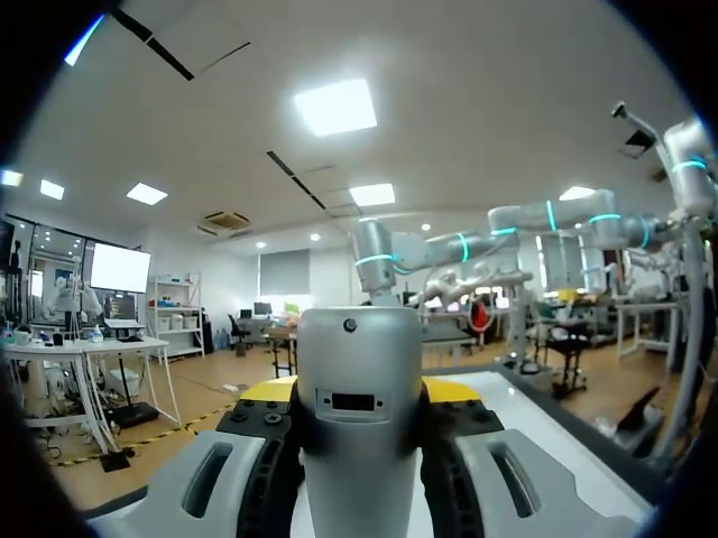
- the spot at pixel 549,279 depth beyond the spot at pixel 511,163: 1.38 metres
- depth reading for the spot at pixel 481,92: 1.38 metres
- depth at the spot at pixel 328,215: 4.14 metres
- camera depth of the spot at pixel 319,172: 2.72 metres
